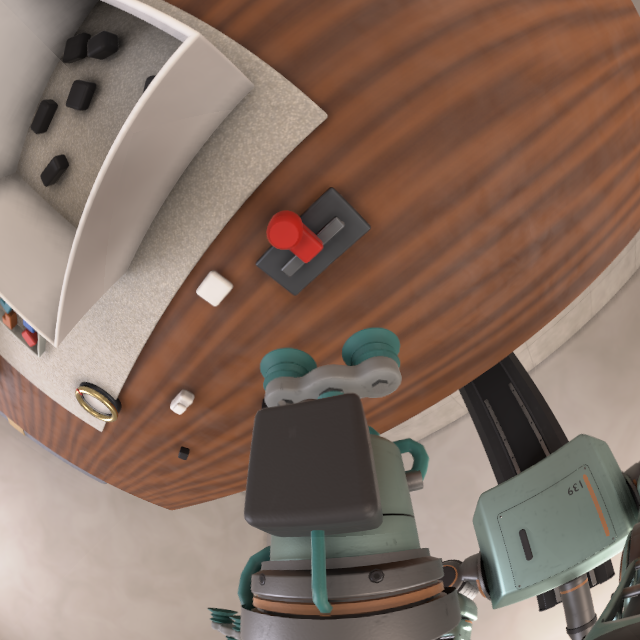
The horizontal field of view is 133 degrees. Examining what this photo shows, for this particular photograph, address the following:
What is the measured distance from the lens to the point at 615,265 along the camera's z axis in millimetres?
1048

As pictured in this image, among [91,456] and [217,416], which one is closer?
[217,416]

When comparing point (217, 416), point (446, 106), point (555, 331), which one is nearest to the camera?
point (446, 106)

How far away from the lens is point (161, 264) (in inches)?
9.39

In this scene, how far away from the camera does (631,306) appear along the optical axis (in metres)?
1.04

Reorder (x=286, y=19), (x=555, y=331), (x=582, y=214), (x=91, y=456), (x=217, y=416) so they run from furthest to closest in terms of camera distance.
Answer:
(x=555, y=331) > (x=91, y=456) > (x=217, y=416) > (x=582, y=214) > (x=286, y=19)

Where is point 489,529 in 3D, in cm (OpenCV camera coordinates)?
(32.7, 40.5, 35.3)

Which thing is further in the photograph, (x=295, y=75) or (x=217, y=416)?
(x=217, y=416)

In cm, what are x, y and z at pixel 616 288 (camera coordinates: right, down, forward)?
(214.3, -22.8, 115.5)

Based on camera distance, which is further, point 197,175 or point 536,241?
point 536,241

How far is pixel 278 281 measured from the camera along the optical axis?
10.16 inches

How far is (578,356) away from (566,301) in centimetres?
173.0

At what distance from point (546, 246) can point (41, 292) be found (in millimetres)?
516

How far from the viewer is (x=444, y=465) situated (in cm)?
165.8

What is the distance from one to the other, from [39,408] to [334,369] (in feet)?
2.73

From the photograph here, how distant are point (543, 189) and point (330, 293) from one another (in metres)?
0.27

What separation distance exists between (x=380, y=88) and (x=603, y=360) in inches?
82.23

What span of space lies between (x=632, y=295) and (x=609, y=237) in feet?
6.55

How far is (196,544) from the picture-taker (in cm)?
177.6

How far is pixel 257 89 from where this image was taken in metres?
0.15

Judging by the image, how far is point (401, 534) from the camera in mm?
62

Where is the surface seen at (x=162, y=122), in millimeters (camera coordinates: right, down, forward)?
(-77, -97, 96)

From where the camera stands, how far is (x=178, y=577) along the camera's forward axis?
4.627ft
